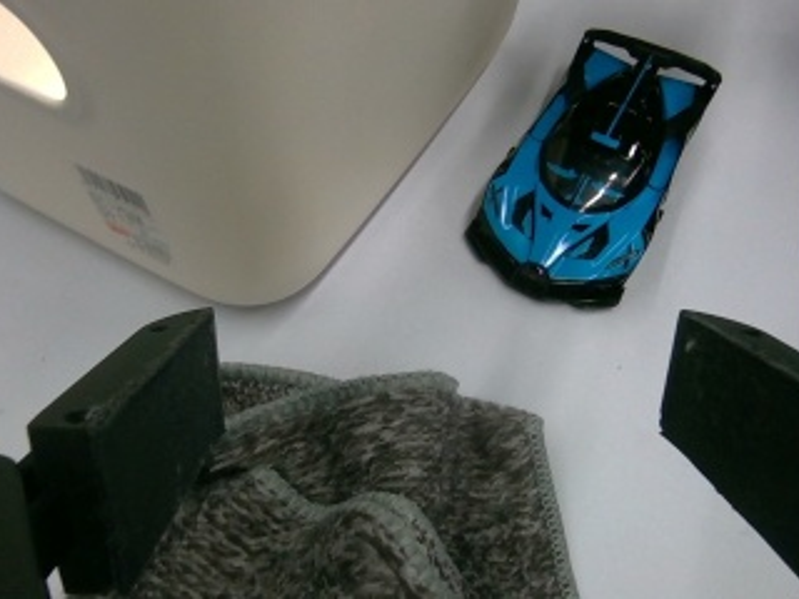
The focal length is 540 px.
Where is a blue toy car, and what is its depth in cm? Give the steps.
Position in the image: (560, 228)
Opposite edges: (527, 135), (663, 203)
Size in pixels = √((663 - 527)² + (203 - 135)²) = 152 px
Real size ≈ 6.3 cm
Depth = focal length × real size / size in pixels = 540 × 6.3 / 152 = 22.4 cm
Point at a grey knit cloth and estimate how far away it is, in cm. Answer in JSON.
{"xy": [373, 492], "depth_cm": 13.7}
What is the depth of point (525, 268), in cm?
21.0
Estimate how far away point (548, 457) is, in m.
0.168
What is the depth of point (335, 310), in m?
0.210
